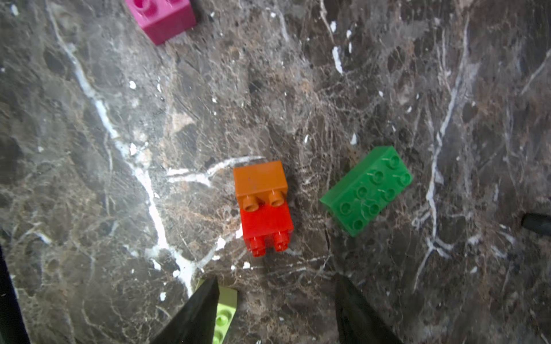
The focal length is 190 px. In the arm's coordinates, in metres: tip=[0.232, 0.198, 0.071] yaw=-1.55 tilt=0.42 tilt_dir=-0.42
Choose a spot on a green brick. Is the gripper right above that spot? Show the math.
Green brick: at (379, 177)
Where the gripper would land: (264, 255)
Error right in the picture ≈ 0.087 m
Error up in the picture ≈ 0.046 m
Picture right, in the arm's axes = (cos(yaw), sin(yaw)) = (cos(-1.55), sin(-1.55)) = (0.021, -1.000)
Picture up, in the arm's axes = (-sin(yaw), cos(yaw)) = (1.000, 0.021)
Move = error right · picture right + error up · picture up = 0.087 · (0.021, -1.000) + 0.046 · (1.000, 0.021) = (0.048, -0.086) m
New position = tip + move = (0.232, 0.198) + (0.048, -0.086) = (0.280, 0.112) m
Length of the move = √(0.048² + (-0.086)²) = 0.098 m
Lined up (within 0.02 m)? 0.098 ≥ 0.02, so no
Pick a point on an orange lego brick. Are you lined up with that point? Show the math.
Orange lego brick: at (261, 182)
Where the gripper would land: (264, 255)
Error right in the picture ≈ -0.003 m
Error up in the picture ≈ 0.045 m
Picture right, in the arm's axes = (cos(yaw), sin(yaw)) = (cos(-1.55), sin(-1.55)) = (0.021, -1.000)
Picture up, in the arm's axes = (-sin(yaw), cos(yaw)) = (1.000, 0.021)
Move = error right · picture right + error up · picture up = -0.003 · (0.021, -1.000) + 0.045 · (1.000, 0.021) = (0.045, 0.004) m
New position = tip + move = (0.232, 0.198) + (0.045, 0.004) = (0.277, 0.202) m
Length of the move = √(0.045² + 0.004²) = 0.045 m
Lined up (within 0.02 m)? 0.045 ≥ 0.02, so no
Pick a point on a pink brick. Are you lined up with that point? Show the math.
Pink brick: at (165, 18)
Where the gripper would land: (264, 255)
Error right in the picture ≈ -0.058 m
Error up in the picture ≈ 0.135 m
Picture right, in the arm's axes = (cos(yaw), sin(yaw)) = (cos(-1.55), sin(-1.55)) = (0.021, -1.000)
Picture up, in the arm's axes = (-sin(yaw), cos(yaw)) = (1.000, 0.021)
Move = error right · picture right + error up · picture up = -0.058 · (0.021, -1.000) + 0.135 · (1.000, 0.021) = (0.134, 0.061) m
New position = tip + move = (0.232, 0.198) + (0.134, 0.061) = (0.366, 0.259) m
Length of the move = √(0.134² + 0.061²) = 0.147 m
Lined up (within 0.02 m)? 0.147 ≥ 0.02, so no
